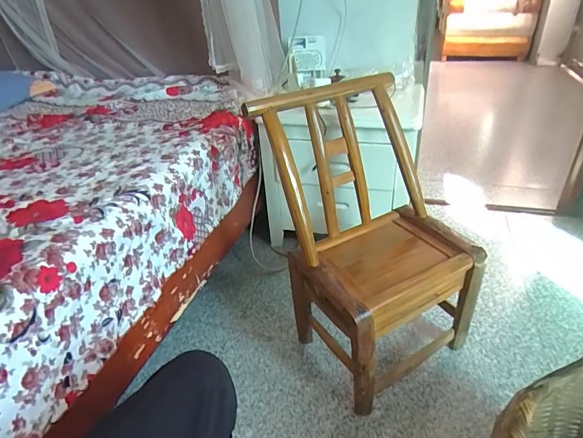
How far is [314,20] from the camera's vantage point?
1311 millimetres

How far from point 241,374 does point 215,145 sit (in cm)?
60.2

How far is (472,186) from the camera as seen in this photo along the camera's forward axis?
5.710 ft

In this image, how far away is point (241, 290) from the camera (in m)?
1.233

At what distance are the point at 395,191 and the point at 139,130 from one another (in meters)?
0.786

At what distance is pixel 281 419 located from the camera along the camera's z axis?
852 mm

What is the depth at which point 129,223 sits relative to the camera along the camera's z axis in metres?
0.727

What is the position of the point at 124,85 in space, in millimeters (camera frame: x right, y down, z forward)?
(-651, -518, 1462)

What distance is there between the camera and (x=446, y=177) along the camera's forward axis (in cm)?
183.0

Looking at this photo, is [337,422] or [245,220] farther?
[245,220]

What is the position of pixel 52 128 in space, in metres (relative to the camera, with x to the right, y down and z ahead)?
(-0.739, -0.279, 1.163)

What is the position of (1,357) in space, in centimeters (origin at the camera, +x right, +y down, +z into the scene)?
(-39.7, 19.0, 51.4)

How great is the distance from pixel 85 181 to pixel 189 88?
0.608m

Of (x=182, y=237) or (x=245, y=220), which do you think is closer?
(x=182, y=237)

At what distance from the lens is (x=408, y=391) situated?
892 mm

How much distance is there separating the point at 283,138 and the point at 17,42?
1.389 metres

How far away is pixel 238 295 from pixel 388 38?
109.0 cm

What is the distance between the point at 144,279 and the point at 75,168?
34.3cm

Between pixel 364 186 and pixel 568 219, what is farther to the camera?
pixel 568 219

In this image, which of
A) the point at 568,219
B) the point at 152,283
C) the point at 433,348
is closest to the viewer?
the point at 152,283

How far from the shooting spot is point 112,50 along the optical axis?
1.409 m

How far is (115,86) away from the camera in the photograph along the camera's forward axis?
1.475m

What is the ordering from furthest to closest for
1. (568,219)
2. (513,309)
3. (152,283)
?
(568,219) → (513,309) → (152,283)
